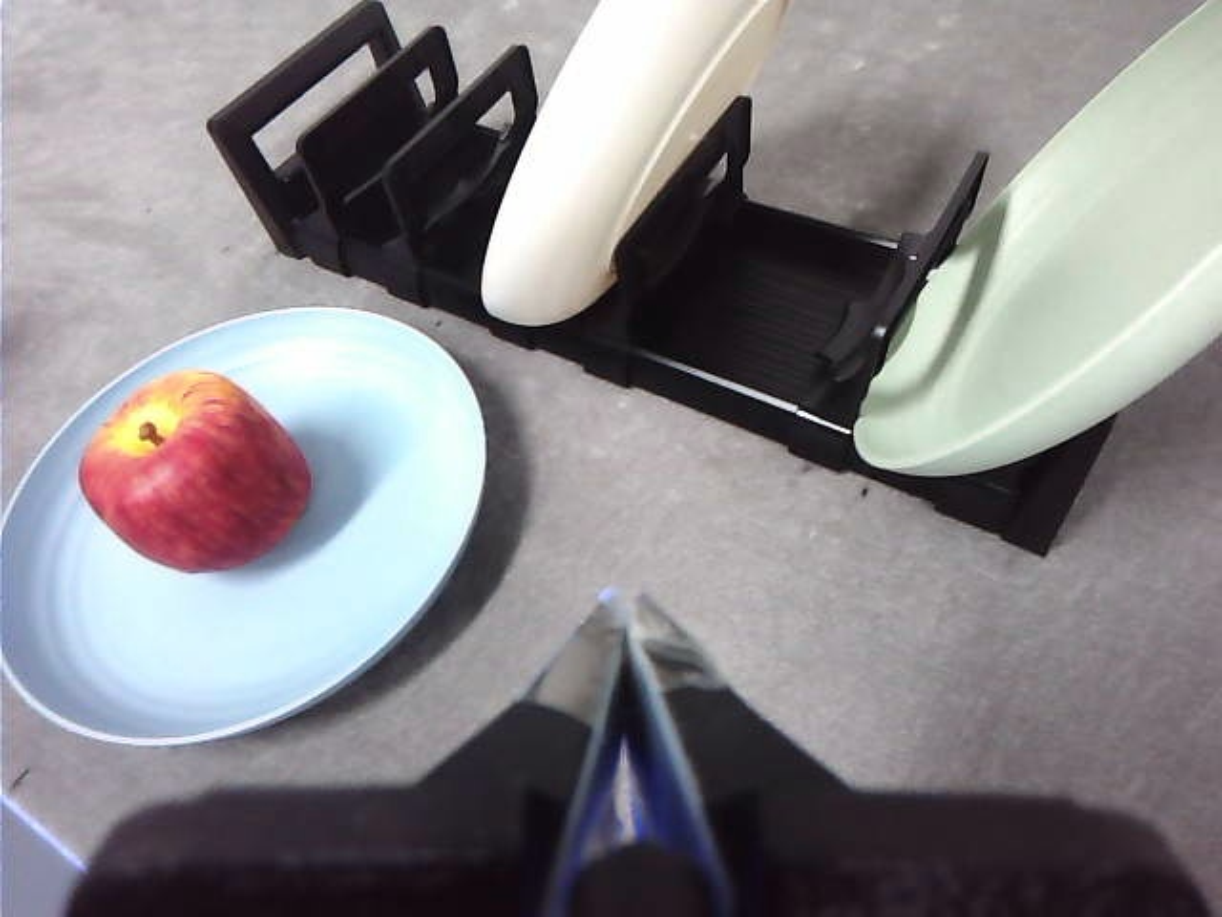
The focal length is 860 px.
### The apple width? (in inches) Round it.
3in

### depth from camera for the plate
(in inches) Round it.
13in

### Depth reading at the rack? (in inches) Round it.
15in

